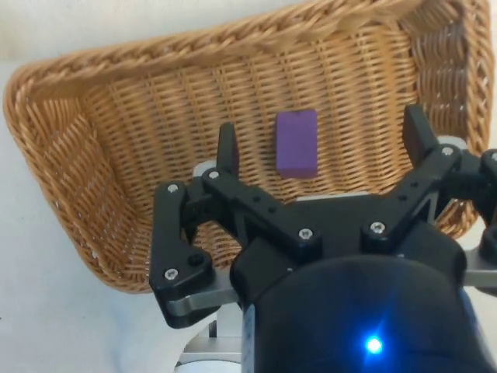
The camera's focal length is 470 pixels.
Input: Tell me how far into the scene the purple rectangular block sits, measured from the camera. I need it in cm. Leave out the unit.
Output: 34.5
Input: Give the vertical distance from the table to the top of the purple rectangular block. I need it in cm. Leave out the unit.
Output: 3.8
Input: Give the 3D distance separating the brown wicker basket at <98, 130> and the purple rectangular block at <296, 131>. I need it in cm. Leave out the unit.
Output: 15.0
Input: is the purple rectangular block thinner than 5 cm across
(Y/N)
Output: Y.
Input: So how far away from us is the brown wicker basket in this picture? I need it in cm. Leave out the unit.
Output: 36.0
